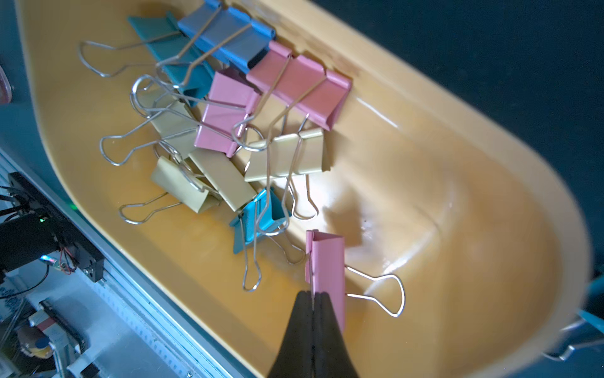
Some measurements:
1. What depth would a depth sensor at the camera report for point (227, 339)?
130 mm
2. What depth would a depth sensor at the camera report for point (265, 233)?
159 mm
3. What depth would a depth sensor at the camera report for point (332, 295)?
114 mm
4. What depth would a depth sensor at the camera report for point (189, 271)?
148 mm
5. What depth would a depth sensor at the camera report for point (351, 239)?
149 mm
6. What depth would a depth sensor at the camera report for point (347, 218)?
145 mm
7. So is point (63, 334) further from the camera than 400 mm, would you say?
yes
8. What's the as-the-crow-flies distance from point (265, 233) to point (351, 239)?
63 mm
